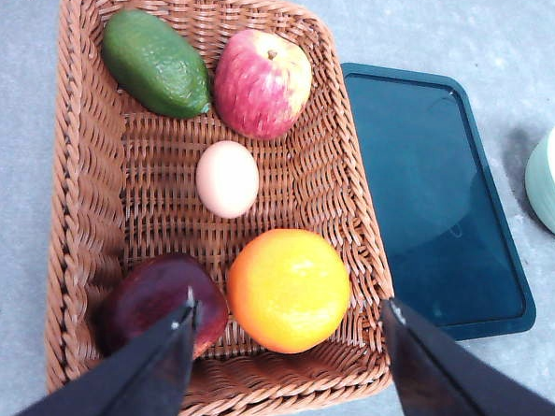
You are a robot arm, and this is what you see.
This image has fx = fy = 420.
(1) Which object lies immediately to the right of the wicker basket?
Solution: A dark teal tray
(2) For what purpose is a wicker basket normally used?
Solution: It is normally used for holding, storing or carrying items.
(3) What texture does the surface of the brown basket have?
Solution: A woven wicker texture
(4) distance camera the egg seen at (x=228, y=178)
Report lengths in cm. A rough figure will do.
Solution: 28
